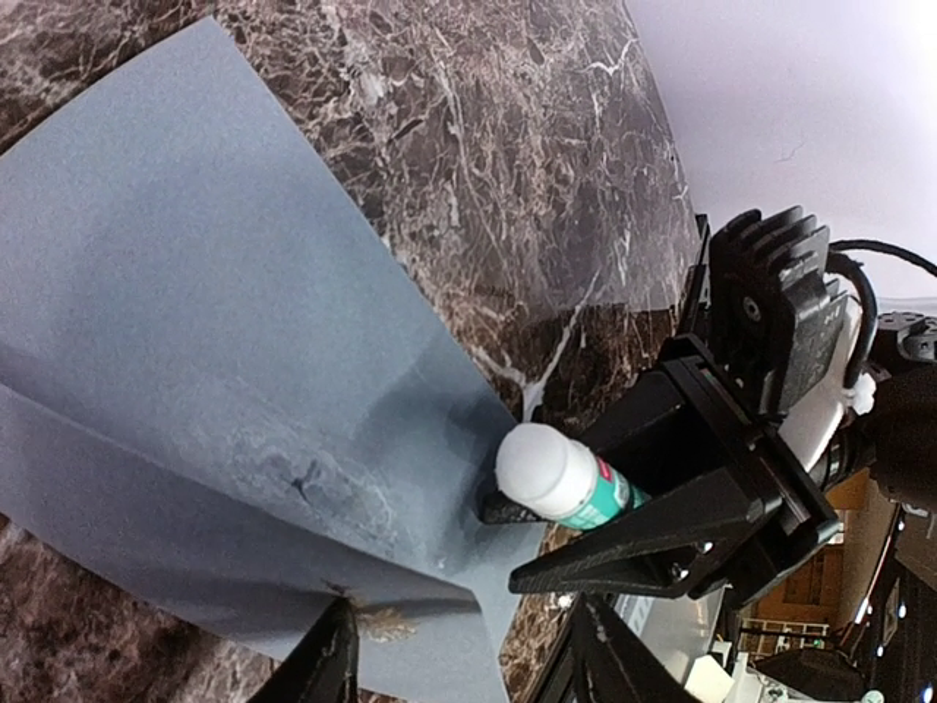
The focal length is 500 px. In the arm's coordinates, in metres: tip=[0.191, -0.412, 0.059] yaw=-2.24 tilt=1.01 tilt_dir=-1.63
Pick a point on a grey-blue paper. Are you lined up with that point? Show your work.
Grey-blue paper: pixel (249, 428)
Going straight down, the gripper lands at: (336, 574)
Gap right in the image ≈ -0.022 m
Gap up in the image ≈ 0.040 m
Image right, in the arm's axes = (cos(yaw), sin(yaw)) = (cos(-2.24), sin(-2.24)) = (-0.620, -0.784)
Image up, in the arm's axes = (-sin(yaw), cos(yaw)) = (0.784, -0.620)
Move = gap right × image right + gap up × image up = -0.022 × (-0.620, -0.784) + 0.040 × (0.784, -0.620) = (0.045, -0.008) m
Goal = tip + move = (0.191, -0.412) + (0.045, -0.008) = (0.236, -0.420) m
Distance to move = √(0.045² + (-0.008)²) = 0.046 m
Lined up (within 0.02 m)? 0.046 ≥ 0.02, so no
